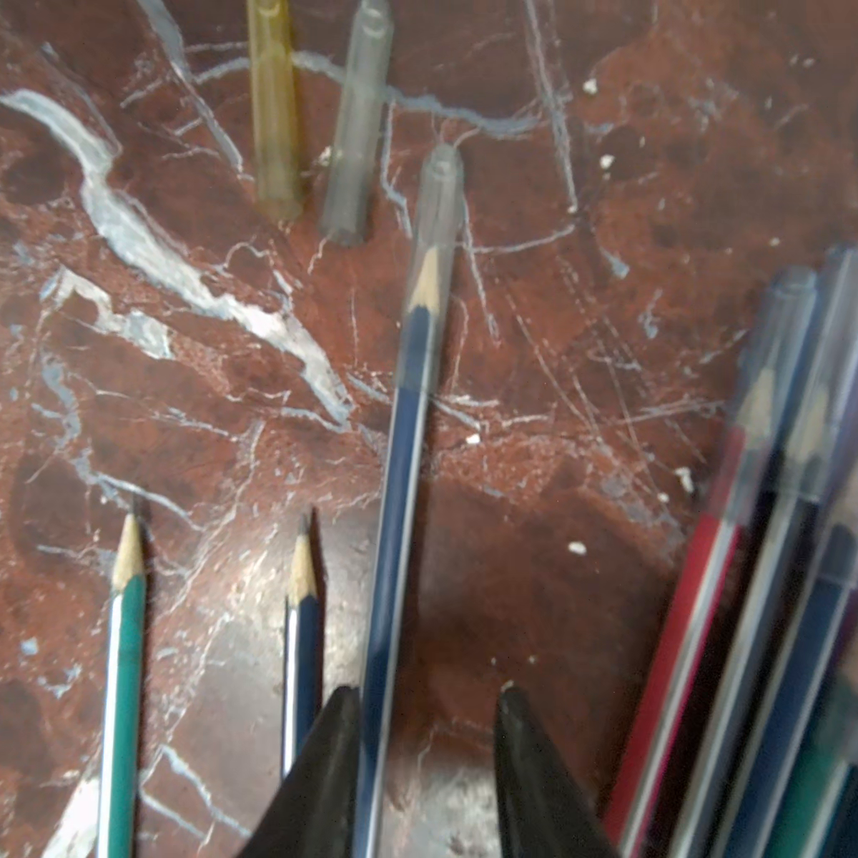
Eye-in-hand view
What planar nudge makes the fingers point straight at the green pencil at 126,576? Use a full sentence.
The gripper is lined up with the green pencil at 126,576 once it moves 6.8 centimeters left and 1.2 centimeters up.
How far does the hand have to reach forward to get level with the green pencil at 126,576? Use a full sentence.
To be level with the green pencil at 126,576, the gripper must still advance 2.1 centimeters.
